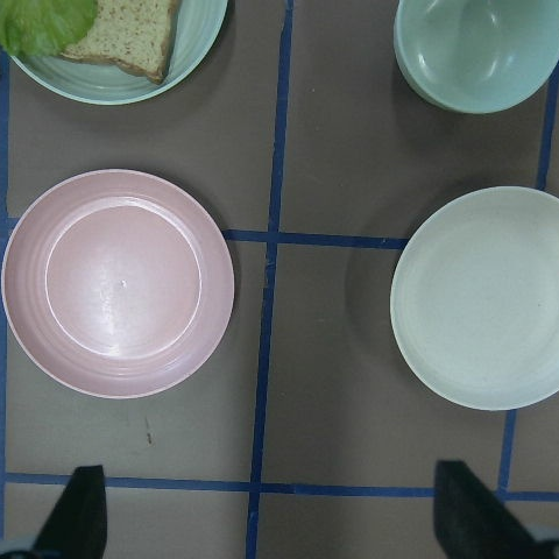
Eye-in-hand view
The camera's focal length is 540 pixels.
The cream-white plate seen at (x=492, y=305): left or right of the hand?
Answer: Right
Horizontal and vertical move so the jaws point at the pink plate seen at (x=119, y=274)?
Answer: Left by 11.1 centimetres / up by 2.6 centimetres
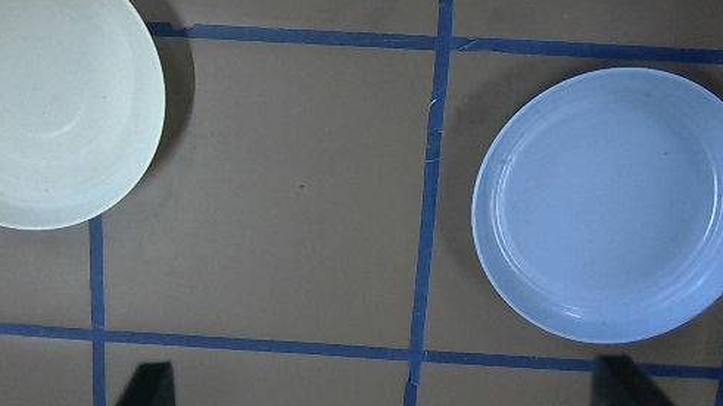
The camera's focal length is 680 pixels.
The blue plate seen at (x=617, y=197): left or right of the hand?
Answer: Right
